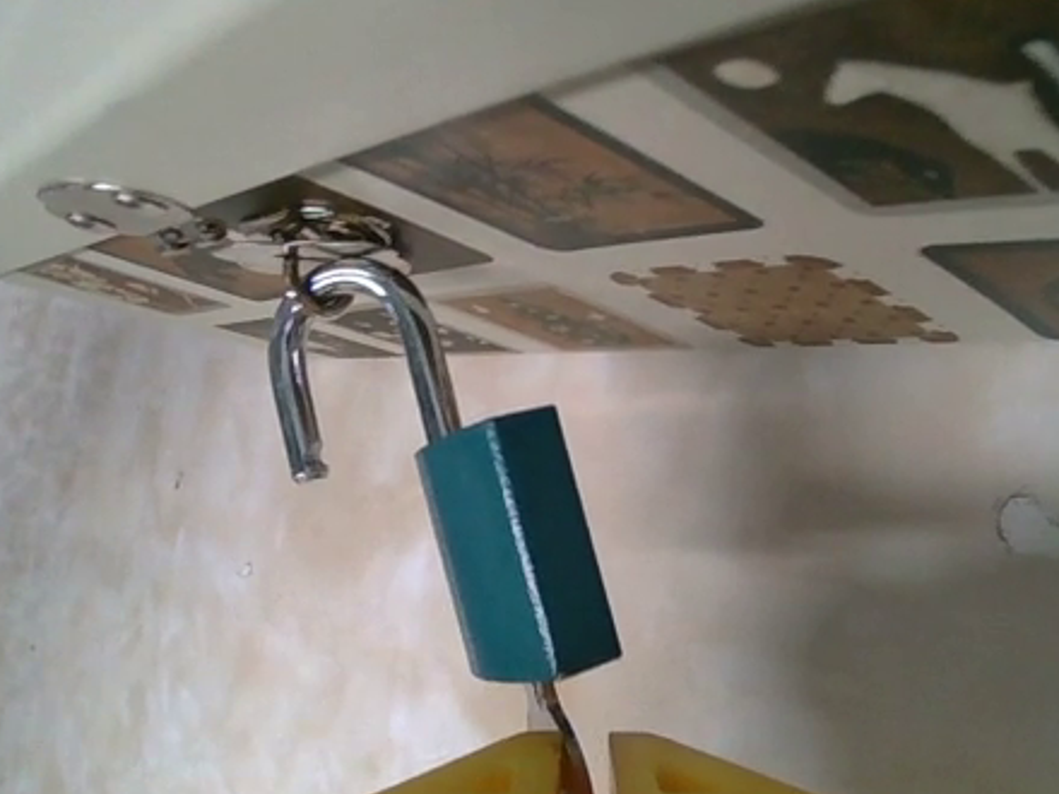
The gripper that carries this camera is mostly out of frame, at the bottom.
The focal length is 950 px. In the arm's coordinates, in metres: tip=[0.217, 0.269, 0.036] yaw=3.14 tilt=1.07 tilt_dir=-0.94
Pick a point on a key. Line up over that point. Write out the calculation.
Key: at (566, 730)
Going straight down, the gripper lands at: (760, 772)
Gap right in the picture ≈ 0.002 m
Gap up in the picture ≈ 0.004 m
Picture right, in the arm's axes = (cos(yaw), sin(yaw)) = (cos(3.14), sin(3.14)) = (-1.000, 0.002)
Picture up, in the arm's axes = (-sin(yaw), cos(yaw)) = (-0.002, -1.000)
Move = gap right · picture right + gap up · picture up = 0.002 · (-1.000, 0.002) + 0.004 · (-0.002, -1.000) = (-0.002, -0.004) m
New position = tip + move = (0.217, 0.269) + (-0.002, -0.004) = (0.215, 0.265) m
Length of the move = √((-0.002)² + (-0.004)²) = 0.004 m
Lined up to begin with (within 0.02 m)? 0.004 < 0.02, so yes
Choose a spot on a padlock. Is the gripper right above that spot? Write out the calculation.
Padlock: at (516, 549)
Going straight down, the gripper lands at: (760, 772)
Gap right in the picture ≈ 0.008 m (measured parallel to the ground, though from here the point appears left of the landing spot)
Gap up in the picture ≈ 0.019 m
Picture right, in the arm's axes = (cos(yaw), sin(yaw)) = (cos(3.14), sin(3.14)) = (-1.000, 0.002)
Picture up, in the arm's axes = (-sin(yaw), cos(yaw)) = (-0.002, -1.000)
Move = gap right · picture right + gap up · picture up = 0.008 · (-1.000, 0.002) + 0.019 · (-0.002, -1.000) = (-0.008, -0.019) m
New position = tip + move = (0.217, 0.269) + (-0.008, -0.019) = (0.209, 0.250) m
Length of the move = √((-0.008)² + (-0.019)²) = 0.021 m
Lined up (within 0.02 m)? 0.021 ≥ 0.02, so no
